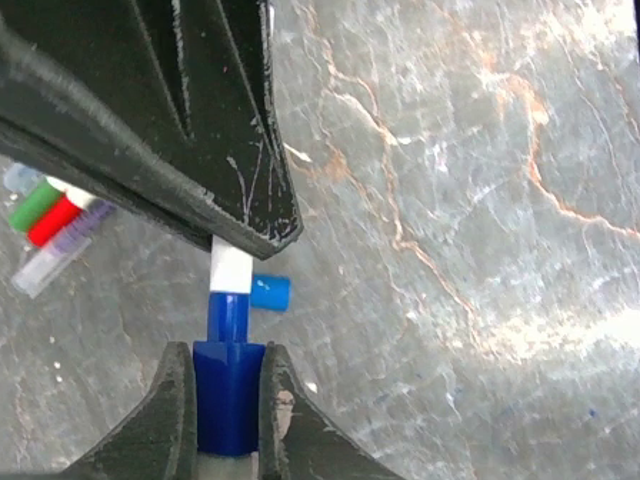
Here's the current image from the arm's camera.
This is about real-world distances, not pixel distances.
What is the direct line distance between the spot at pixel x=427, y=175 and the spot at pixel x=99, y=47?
22.0 cm
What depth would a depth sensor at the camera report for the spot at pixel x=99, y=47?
9.0 cm
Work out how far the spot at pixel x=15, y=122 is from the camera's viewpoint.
8.8 cm
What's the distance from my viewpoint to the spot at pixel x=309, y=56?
29.5 cm
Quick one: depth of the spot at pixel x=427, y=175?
29.5 cm
